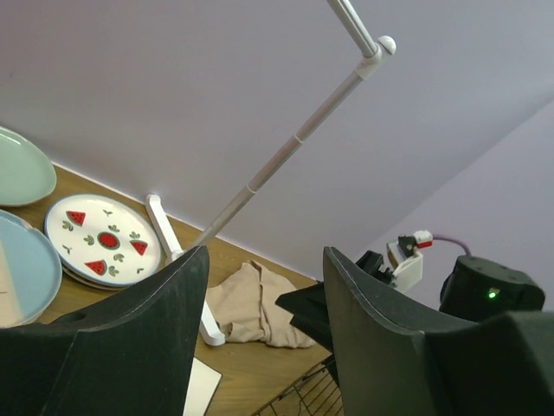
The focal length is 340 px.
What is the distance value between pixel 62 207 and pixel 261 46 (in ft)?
1.517

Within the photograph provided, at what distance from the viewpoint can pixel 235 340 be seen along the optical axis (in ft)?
2.251

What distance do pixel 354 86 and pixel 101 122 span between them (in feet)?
1.574

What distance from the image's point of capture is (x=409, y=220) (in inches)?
41.04

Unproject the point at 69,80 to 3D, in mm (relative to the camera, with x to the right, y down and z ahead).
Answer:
(-369, -232, 591)

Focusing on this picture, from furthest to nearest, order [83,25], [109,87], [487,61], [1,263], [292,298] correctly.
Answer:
[487,61] > [109,87] > [83,25] > [1,263] > [292,298]

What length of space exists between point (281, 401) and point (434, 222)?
0.654m

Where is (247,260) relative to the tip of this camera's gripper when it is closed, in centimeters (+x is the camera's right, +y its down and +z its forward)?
(-8.2, 11.4, 78.6)

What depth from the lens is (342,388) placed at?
0.345ft

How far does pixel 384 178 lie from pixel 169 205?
57.3 centimetres

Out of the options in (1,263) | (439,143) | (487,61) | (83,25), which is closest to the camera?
(1,263)

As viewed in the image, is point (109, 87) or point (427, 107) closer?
point (109, 87)

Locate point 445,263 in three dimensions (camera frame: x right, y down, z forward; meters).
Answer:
(0.454, 0.141, 0.920)

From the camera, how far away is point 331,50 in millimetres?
667

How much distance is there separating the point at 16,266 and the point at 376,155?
76.6 cm

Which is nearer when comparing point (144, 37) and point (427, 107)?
point (144, 37)

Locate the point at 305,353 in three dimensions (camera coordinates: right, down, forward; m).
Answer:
(0.066, 0.348, 0.834)

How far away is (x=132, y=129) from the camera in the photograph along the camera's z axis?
0.675m

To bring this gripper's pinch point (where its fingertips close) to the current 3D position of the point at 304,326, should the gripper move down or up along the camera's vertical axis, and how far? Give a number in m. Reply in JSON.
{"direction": "down", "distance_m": 0.115}

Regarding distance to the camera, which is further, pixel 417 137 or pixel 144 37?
pixel 417 137

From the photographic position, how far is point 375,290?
9.3 centimetres

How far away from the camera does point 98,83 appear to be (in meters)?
0.606

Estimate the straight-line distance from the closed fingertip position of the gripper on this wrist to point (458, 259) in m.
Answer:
0.234

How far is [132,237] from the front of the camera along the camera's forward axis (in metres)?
0.663

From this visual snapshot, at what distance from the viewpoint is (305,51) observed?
65.7 cm

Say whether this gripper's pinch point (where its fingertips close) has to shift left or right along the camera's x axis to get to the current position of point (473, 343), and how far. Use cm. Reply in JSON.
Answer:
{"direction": "right", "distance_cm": 3.0}
